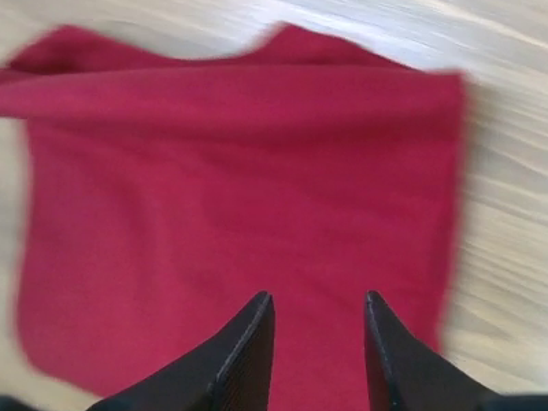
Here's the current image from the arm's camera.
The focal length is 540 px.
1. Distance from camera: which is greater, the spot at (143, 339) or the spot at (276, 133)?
The spot at (143, 339)
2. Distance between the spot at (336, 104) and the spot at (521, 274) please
115 mm
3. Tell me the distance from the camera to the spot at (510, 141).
230 mm
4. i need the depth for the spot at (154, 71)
264 mm
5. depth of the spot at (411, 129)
239 mm
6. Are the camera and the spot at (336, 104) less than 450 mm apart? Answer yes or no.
Yes
